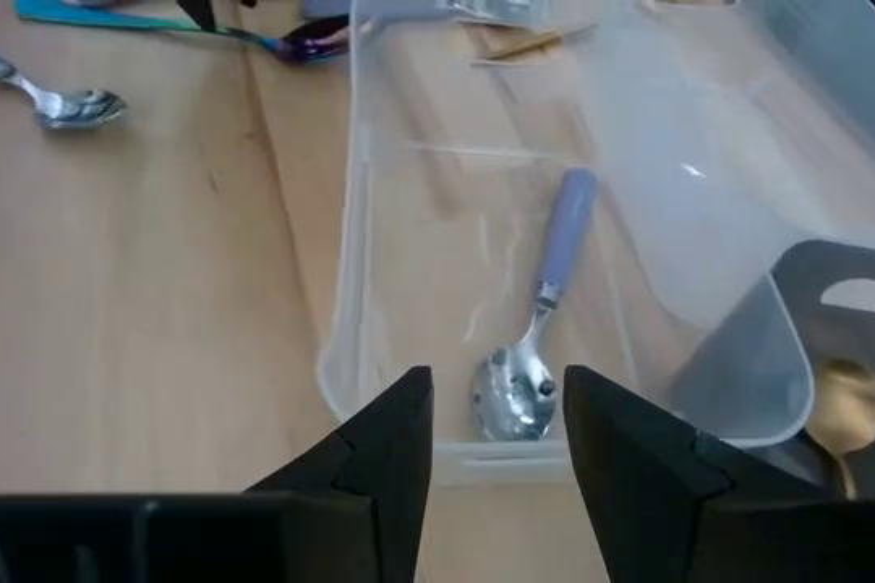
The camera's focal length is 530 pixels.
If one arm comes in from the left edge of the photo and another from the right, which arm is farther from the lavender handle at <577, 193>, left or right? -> left
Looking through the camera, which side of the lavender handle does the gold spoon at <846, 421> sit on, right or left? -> right
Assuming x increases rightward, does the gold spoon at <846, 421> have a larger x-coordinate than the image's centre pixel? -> yes
